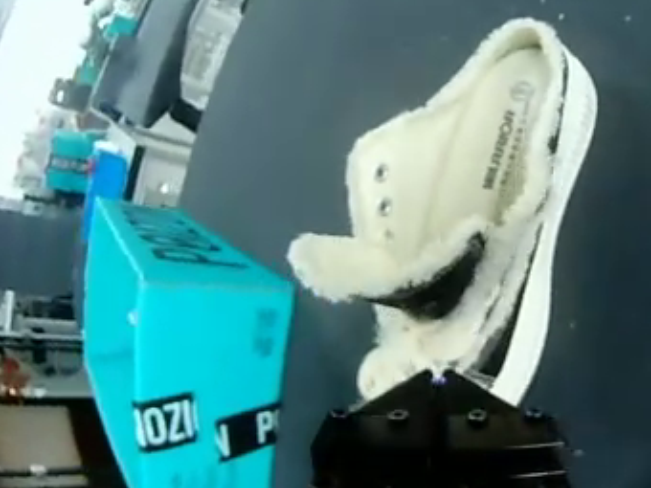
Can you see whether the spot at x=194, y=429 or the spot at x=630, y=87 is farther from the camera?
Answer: The spot at x=194, y=429
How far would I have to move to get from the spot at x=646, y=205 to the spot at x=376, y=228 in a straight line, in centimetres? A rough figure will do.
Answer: Approx. 15 centimeters
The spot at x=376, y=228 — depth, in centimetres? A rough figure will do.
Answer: Approx. 21 centimeters
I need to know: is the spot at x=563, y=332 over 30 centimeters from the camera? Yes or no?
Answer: No
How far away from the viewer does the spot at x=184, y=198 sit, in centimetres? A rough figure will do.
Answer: Approx. 67 centimeters
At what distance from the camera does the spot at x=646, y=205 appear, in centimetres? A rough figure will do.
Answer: Approx. 17 centimeters
